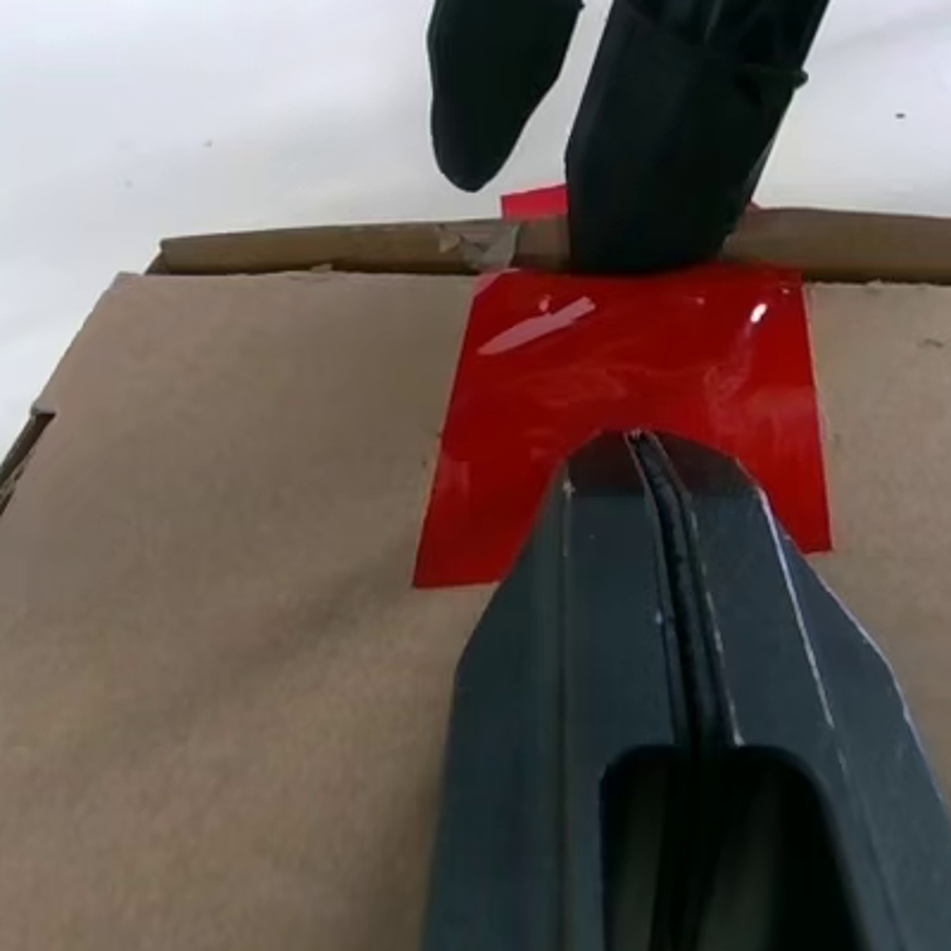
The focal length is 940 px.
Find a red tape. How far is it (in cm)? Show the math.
Position in the image: (697, 353)
Edges: (444, 432), (813, 398)
Size in pixels = sqrt((813 - 444)**2 + (432 - 398)**2) = 371 px
Actual size ~ 4.4 cm
Distance = focal length * actual size / size in pixels = 940 * 4.4 / 371 = 11.1 cm
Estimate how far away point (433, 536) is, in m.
0.105
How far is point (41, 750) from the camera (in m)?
0.091
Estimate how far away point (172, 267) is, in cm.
14.8
